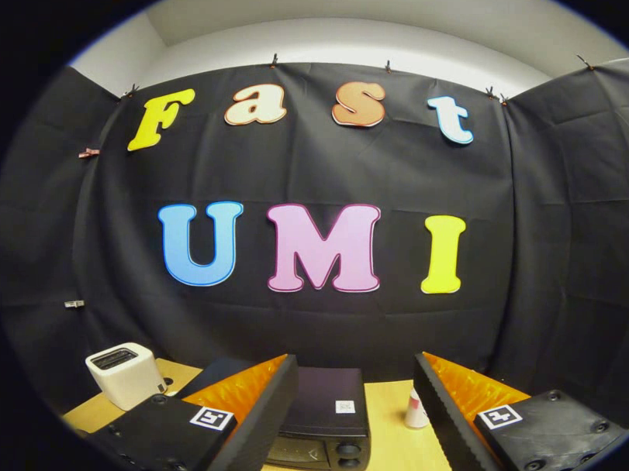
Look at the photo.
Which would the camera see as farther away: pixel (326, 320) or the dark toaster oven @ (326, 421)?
pixel (326, 320)
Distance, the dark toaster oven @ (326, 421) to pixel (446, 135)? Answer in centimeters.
103 cm
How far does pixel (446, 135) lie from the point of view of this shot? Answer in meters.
0.80 m
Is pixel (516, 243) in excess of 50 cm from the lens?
yes
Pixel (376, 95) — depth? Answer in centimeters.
82 cm
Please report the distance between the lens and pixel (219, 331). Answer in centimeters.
79 cm
